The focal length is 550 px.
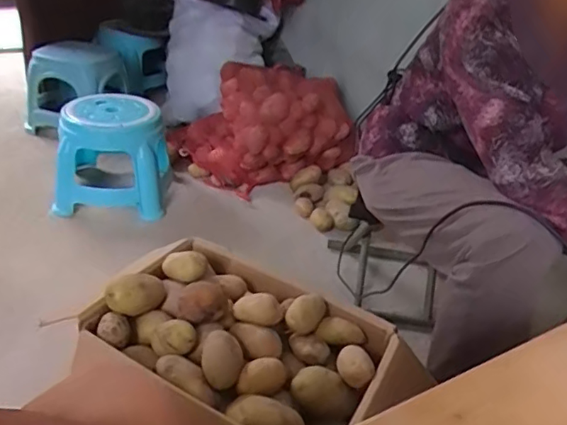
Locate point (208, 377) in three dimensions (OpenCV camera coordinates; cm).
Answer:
(-9.9, 21.9, 72.6)

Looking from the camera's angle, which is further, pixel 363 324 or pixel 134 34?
pixel 134 34

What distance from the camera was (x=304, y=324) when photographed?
0.815m

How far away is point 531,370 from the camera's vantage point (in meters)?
0.538

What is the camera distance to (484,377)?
52.4 centimetres

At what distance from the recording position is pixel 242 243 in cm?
147.2

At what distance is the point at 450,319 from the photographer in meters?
0.771

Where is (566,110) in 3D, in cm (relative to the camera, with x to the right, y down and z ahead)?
(46.5, -16.8, 89.9)

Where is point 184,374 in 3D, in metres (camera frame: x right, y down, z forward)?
(-0.129, 0.211, 0.715)

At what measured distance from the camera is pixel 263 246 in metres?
1.467

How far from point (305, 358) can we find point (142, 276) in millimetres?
269

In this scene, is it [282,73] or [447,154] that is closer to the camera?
[447,154]

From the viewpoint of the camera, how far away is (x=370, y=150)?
3.313 ft

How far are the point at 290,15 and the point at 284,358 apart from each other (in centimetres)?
137.3

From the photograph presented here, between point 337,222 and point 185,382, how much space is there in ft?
2.680

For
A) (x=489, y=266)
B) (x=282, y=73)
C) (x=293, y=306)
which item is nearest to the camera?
(x=489, y=266)

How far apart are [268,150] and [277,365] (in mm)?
842

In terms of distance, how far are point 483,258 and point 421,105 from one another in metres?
0.319

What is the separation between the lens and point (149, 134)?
129.7cm

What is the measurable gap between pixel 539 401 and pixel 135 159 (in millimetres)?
1112

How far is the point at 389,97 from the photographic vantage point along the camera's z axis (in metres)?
1.025

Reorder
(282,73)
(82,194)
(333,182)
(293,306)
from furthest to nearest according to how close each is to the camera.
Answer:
1. (282,73)
2. (333,182)
3. (82,194)
4. (293,306)

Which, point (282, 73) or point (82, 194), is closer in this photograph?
point (82, 194)
